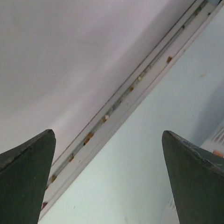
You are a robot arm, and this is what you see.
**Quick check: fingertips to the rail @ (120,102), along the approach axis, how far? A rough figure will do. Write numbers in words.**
one hundred thirty-eight millimetres

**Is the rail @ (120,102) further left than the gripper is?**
no

